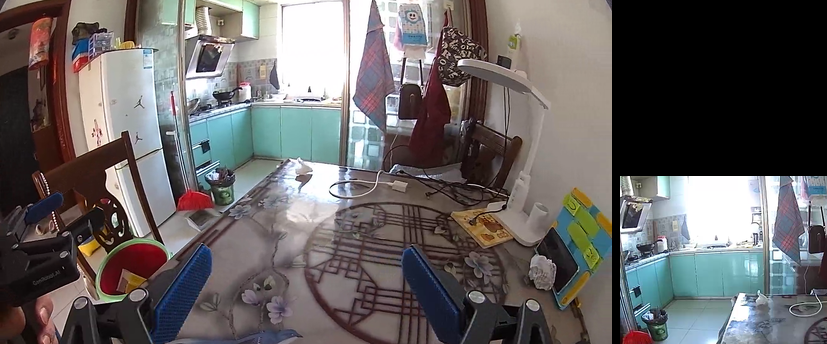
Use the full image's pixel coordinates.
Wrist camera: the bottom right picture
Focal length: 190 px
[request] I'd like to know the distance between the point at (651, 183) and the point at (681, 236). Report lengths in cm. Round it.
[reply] 109 cm.
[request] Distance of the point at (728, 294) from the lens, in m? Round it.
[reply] 2.90 m.
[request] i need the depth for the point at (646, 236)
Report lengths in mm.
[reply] 3244 mm.
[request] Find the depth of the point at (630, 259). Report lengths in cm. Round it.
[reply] 237 cm.
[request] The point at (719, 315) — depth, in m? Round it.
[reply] 2.37 m.
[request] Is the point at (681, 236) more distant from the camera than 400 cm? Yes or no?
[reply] No.
